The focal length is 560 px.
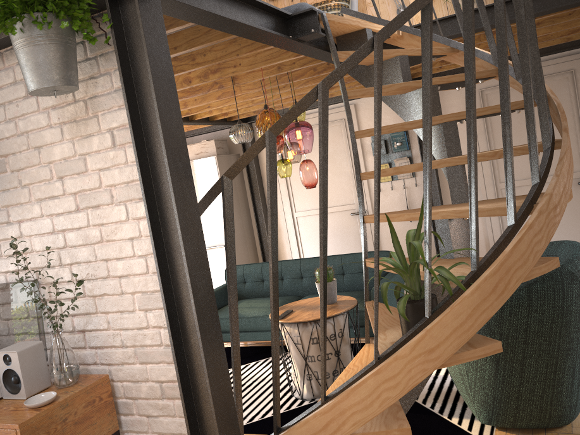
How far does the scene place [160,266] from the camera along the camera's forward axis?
2.02 meters

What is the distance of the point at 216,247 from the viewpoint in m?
6.99

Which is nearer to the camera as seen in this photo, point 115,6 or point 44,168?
point 115,6

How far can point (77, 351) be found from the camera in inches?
93.7

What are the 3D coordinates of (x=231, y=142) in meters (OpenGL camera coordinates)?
(-0.77, 0.98, -7.35)

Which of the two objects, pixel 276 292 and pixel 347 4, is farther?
pixel 347 4

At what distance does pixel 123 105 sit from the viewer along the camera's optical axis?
2098 millimetres

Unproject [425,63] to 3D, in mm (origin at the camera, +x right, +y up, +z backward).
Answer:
(498, 565, -2046)

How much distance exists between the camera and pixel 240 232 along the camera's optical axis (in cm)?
710

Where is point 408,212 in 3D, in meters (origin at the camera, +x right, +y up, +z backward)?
(0.59, 0.03, -2.80)

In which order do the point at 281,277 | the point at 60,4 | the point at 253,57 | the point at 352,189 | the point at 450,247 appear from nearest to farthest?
1. the point at 60,4
2. the point at 450,247
3. the point at 253,57
4. the point at 281,277
5. the point at 352,189

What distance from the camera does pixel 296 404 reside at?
4039mm

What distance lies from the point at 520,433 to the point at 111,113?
2.71 meters

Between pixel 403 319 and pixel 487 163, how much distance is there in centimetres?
428

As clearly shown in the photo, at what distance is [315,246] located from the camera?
705cm

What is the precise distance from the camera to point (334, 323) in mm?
3957

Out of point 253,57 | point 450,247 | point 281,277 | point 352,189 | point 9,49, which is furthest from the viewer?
point 352,189

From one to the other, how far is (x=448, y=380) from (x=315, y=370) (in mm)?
937

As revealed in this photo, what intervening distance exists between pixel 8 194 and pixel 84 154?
482 millimetres

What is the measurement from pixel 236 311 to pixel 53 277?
806 mm

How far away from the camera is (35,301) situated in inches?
89.0

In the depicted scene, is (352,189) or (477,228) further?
(352,189)

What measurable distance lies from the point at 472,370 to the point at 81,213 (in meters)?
2.23
